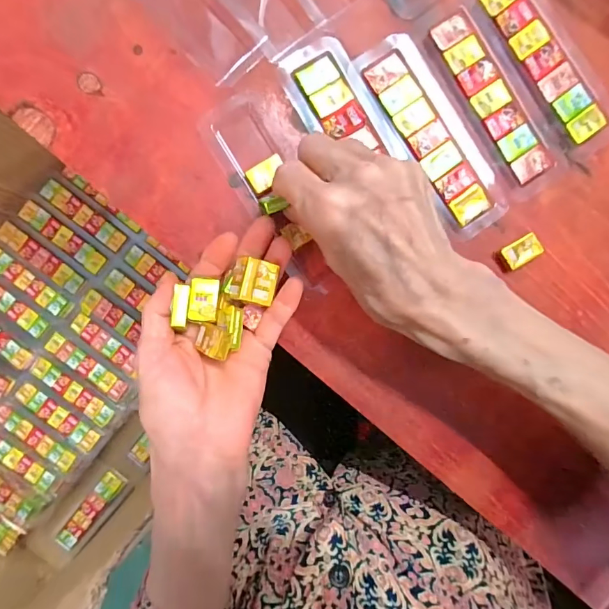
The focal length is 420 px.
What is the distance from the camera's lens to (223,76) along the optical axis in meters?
0.28

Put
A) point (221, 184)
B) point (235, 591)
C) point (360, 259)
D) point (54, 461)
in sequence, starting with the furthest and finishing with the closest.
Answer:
point (54, 461) → point (235, 591) → point (221, 184) → point (360, 259)

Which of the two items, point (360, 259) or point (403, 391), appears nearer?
point (360, 259)

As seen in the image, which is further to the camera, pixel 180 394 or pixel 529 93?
pixel 529 93

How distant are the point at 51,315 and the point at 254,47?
1.455ft

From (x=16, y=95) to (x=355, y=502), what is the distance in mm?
385

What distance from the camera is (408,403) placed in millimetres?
293

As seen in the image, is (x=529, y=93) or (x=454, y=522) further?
(x=454, y=522)

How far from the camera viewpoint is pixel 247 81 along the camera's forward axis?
11.11 inches

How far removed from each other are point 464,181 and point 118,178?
0.23 m

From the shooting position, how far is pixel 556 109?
0.30 m

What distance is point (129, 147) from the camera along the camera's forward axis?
0.28 metres

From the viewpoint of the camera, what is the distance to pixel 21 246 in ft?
1.77

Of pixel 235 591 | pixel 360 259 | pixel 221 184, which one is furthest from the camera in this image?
pixel 235 591

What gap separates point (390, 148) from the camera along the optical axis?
0.28m

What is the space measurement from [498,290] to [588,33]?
0.22 metres

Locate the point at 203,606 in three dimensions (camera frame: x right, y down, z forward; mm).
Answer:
(-63, 189, 249)

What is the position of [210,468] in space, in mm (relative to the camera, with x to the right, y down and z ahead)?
(-51, 89, 220)

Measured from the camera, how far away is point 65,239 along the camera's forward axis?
540 millimetres

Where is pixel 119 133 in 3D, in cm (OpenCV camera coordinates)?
(-12.1, -11.1, 27.9)

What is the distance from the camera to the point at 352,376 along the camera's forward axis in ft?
0.95

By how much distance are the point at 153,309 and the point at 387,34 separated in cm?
23.1

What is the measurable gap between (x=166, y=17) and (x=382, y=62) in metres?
0.14
